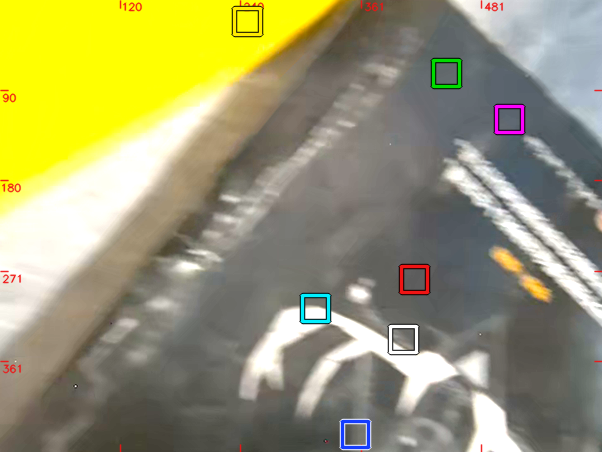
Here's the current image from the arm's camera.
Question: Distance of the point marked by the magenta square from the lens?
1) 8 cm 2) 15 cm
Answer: 2

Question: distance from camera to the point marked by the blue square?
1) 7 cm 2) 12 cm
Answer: 2

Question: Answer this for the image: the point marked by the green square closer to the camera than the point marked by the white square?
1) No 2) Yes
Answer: 1

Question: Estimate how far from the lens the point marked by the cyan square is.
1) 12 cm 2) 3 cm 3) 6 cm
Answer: 1

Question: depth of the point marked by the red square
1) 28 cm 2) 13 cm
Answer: 2

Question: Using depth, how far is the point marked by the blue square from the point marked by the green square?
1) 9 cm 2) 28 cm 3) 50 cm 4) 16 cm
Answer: 1

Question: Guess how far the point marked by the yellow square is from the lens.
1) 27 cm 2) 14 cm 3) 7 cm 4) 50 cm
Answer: 2

